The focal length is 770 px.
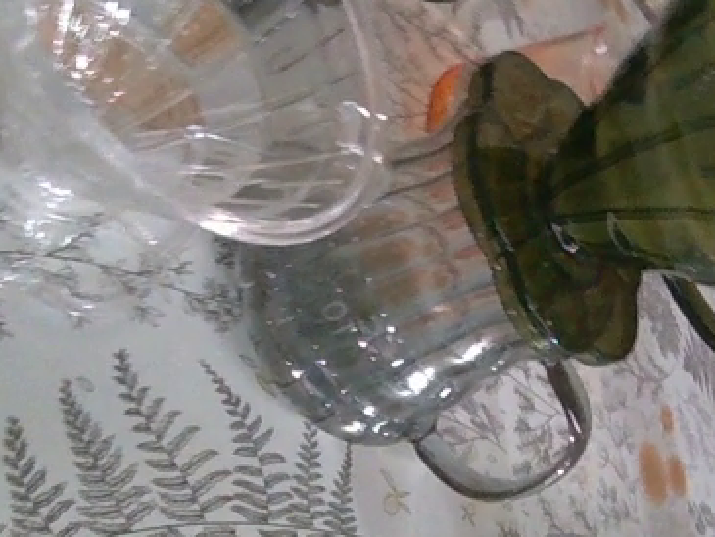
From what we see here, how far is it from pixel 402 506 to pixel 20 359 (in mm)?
155

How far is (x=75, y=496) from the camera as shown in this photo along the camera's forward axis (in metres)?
0.195

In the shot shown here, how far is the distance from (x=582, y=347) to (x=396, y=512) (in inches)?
4.47

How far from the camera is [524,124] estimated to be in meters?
0.225

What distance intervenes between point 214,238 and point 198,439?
0.069 metres

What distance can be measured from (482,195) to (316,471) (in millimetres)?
118

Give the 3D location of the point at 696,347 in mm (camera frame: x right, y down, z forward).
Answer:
(268, 63, 597)

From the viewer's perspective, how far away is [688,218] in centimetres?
17.7

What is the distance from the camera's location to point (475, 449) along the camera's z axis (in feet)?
1.096

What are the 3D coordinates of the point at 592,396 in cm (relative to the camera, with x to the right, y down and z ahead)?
(13.6, 7.5, 43.6)

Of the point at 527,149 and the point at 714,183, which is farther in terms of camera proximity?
the point at 527,149

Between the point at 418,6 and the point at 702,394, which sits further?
the point at 702,394

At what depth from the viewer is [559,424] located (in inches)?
15.64

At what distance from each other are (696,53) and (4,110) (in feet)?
0.582

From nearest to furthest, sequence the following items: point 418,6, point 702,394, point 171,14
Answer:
point 171,14, point 418,6, point 702,394

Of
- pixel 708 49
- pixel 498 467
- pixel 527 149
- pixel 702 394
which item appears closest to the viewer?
pixel 708 49

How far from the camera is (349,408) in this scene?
252mm

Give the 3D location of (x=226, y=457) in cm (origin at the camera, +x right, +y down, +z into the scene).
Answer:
(-4.1, 5.9, 23.5)

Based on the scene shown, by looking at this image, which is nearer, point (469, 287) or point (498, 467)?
point (469, 287)

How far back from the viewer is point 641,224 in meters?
0.190

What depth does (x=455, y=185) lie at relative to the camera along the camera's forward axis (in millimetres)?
202

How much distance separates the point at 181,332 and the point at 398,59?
0.201 meters

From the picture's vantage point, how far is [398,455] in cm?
29.5
